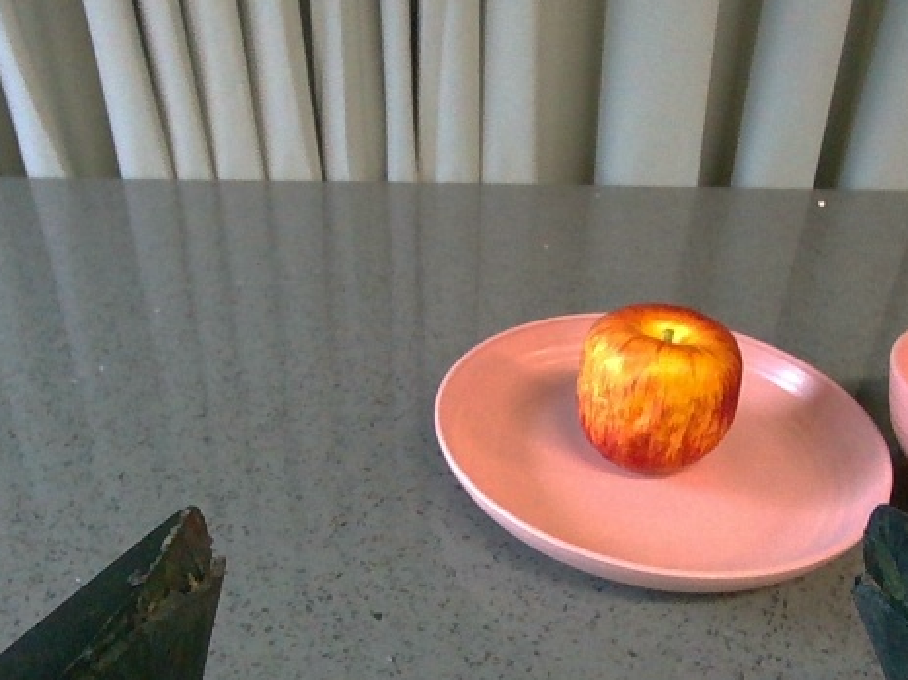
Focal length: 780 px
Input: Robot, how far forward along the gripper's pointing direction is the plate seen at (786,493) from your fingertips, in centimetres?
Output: Around 18.0 cm
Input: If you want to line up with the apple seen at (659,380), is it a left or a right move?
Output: Right
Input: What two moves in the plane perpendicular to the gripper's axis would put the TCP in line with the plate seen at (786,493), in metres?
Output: Right: 0.134 m, then down: 0.149 m
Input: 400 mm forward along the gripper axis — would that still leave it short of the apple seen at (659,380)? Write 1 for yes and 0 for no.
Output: 0
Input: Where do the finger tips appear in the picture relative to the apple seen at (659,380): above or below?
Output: Below
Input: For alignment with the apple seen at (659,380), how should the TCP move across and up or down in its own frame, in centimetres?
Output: Right: 7.3 cm, then down: 9.4 cm
